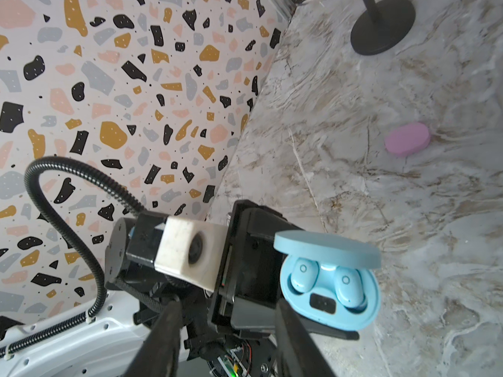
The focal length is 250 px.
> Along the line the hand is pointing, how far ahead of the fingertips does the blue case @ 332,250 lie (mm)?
37 millimeters
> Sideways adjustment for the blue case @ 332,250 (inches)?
right 2.1 inches
